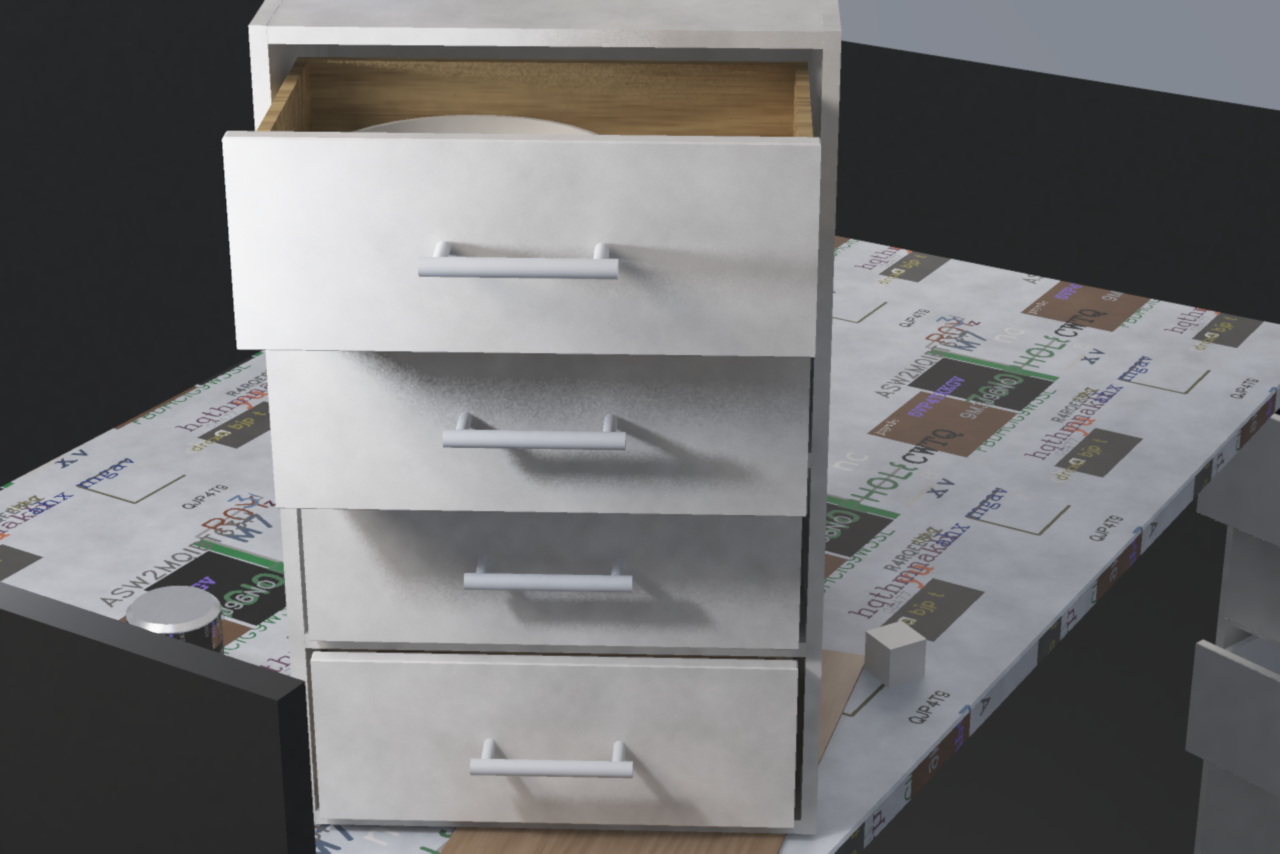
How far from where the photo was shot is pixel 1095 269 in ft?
16.894

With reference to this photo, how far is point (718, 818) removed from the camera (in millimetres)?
1761

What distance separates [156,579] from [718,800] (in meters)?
0.596

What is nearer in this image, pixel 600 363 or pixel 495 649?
pixel 600 363

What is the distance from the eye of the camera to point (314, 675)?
1727mm

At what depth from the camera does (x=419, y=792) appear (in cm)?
176.2

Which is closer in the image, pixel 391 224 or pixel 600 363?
pixel 391 224

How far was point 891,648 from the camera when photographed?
1.951 meters

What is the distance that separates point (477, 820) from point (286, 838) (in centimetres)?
60.6

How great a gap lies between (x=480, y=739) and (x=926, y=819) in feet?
5.566

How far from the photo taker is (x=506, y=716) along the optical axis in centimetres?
173.4

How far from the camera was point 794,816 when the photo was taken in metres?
1.778

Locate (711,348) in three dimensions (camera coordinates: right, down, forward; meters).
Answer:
(0.040, -0.044, 1.442)

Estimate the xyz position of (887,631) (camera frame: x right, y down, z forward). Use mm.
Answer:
(188, 156, 1975)

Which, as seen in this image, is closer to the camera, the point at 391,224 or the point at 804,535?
the point at 391,224

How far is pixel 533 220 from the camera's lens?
4.643 feet

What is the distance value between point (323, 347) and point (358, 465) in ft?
0.449
